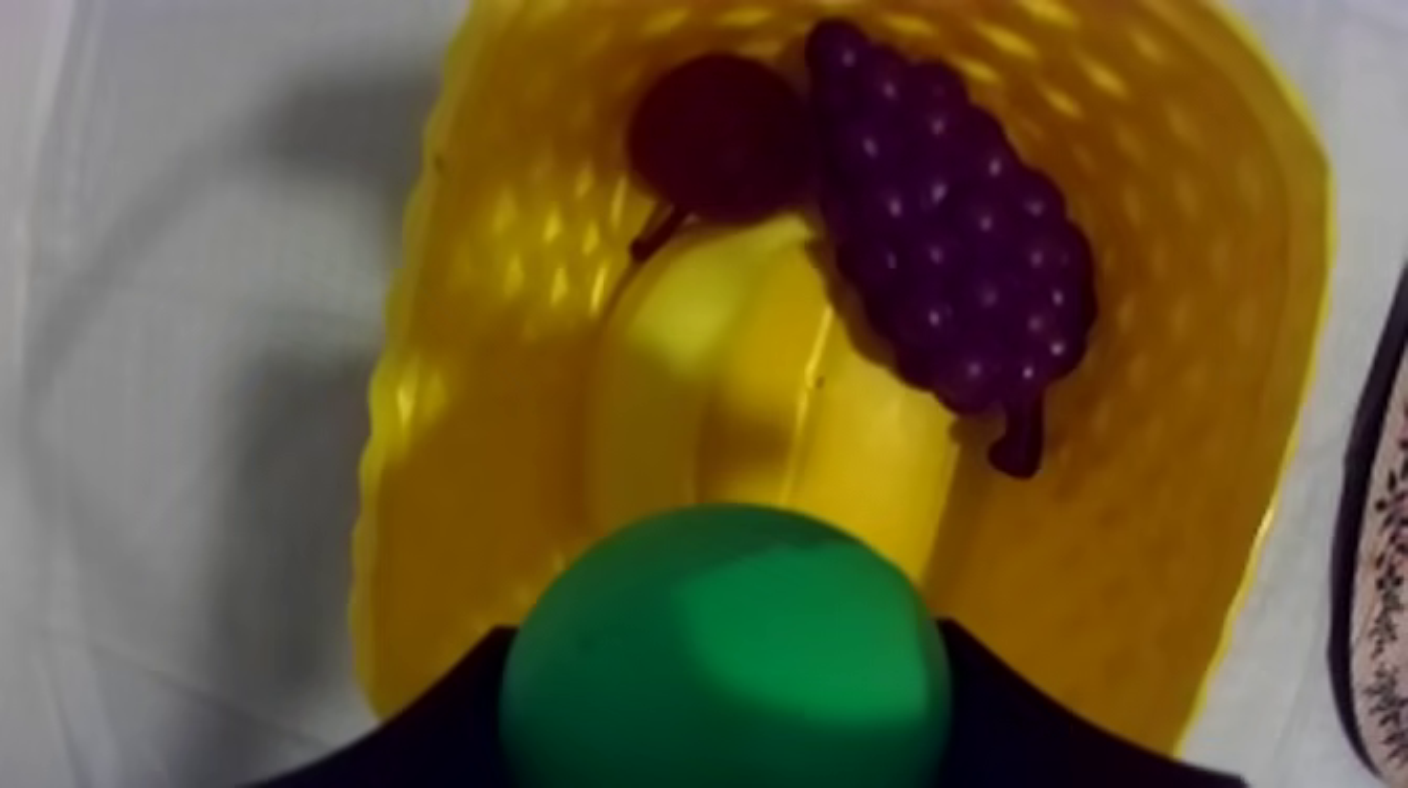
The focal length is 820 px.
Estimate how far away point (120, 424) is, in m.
0.296
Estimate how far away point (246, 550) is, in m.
0.298
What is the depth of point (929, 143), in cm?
20.4
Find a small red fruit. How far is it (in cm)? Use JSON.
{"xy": [713, 130], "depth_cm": 21.4}
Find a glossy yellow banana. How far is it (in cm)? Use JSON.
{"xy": [734, 378], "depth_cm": 23.4}
